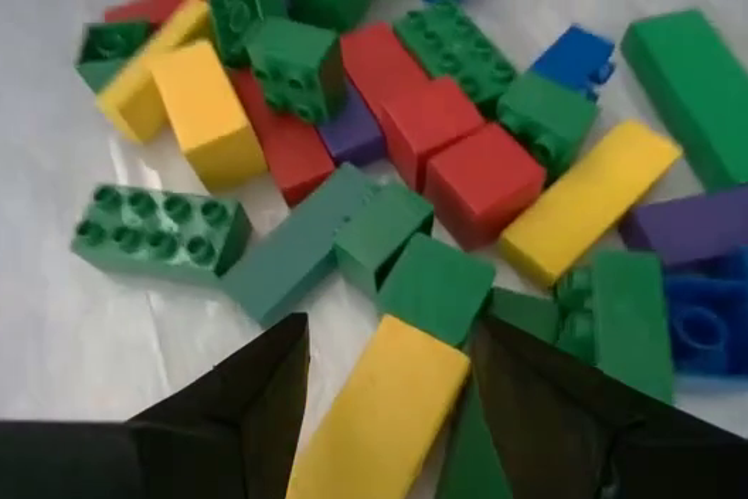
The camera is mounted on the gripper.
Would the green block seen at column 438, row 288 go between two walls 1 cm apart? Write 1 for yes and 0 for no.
0

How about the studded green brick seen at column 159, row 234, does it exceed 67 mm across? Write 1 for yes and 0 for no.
0

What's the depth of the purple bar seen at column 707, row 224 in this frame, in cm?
The depth is 16.0 cm.

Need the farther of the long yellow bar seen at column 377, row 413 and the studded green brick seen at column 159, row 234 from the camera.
The studded green brick is deeper.

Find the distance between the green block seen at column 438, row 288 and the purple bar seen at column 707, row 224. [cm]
My estimate is 10.2 cm.

